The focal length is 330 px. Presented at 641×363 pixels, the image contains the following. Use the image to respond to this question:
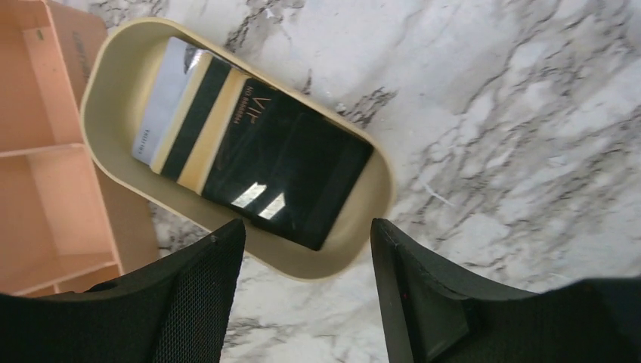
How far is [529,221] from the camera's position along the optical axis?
22.7 centimetres

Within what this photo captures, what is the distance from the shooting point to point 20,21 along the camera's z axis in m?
0.210

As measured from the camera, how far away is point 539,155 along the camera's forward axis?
21.6cm

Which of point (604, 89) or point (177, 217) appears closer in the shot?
point (604, 89)

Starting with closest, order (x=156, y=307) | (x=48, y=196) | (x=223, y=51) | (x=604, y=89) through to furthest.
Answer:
(x=156, y=307)
(x=223, y=51)
(x=604, y=89)
(x=48, y=196)

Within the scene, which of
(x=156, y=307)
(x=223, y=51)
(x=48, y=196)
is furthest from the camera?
(x=48, y=196)

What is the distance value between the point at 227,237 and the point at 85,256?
178 mm

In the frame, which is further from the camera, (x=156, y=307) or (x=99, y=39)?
(x=99, y=39)

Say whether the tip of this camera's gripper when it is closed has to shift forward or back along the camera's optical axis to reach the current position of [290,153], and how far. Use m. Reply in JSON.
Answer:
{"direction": "forward", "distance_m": 0.071}

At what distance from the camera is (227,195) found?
0.223 m

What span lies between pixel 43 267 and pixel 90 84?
0.130 meters

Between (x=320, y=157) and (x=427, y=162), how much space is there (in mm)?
74

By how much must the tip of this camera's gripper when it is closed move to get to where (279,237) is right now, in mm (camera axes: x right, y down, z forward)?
(-24, 19, 84)

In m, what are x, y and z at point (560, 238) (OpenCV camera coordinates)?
(0.166, 0.037, 0.228)

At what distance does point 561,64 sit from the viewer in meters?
0.202

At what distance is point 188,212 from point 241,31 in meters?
0.123

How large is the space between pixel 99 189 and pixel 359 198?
169 millimetres

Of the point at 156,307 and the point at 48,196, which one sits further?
the point at 48,196

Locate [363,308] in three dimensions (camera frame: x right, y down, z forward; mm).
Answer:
(32, 96, 255)

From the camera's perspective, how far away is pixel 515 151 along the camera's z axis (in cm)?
21.6

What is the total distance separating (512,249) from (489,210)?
0.034 m

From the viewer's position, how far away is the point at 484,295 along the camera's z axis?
0.063m

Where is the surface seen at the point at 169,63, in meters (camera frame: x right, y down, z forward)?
(-0.098, -0.077, 0.206)

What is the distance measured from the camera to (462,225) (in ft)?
0.761

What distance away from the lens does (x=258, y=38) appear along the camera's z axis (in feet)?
0.704

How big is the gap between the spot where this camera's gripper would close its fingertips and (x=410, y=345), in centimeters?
7.2

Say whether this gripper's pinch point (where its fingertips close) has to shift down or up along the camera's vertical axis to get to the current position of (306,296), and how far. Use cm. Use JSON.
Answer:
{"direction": "down", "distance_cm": 6.8}
